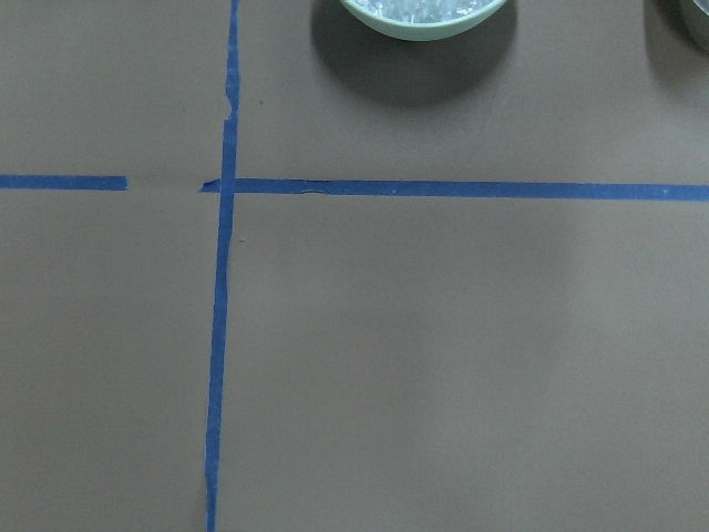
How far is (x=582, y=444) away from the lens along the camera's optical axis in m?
0.320

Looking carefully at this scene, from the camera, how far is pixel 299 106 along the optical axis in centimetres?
34.7

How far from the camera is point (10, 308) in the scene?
360 millimetres

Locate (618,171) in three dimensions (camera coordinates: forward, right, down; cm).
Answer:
(32.5, 16.7, -5.9)

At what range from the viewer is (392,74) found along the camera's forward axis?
0.342 meters

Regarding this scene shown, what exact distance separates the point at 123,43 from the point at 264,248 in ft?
0.586

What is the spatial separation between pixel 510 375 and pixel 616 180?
141 mm

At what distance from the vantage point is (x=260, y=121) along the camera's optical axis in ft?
1.145

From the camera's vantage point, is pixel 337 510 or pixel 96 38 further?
pixel 96 38

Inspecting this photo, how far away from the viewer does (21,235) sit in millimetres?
361

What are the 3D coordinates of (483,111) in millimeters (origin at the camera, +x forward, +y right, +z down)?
(335, 83, -100)

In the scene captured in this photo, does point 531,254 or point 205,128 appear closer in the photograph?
point 531,254

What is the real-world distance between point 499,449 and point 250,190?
0.767 feet

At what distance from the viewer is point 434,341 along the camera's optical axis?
0.331 meters

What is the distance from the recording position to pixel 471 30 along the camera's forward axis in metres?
0.338

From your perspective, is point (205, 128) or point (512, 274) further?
point (205, 128)

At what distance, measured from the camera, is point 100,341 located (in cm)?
35.2

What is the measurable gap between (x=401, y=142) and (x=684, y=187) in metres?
0.180

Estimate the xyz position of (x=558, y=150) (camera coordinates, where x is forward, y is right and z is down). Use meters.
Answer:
(0.329, 0.130, -0.073)

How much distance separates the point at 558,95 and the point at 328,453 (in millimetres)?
276

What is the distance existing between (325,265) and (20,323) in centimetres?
21.9
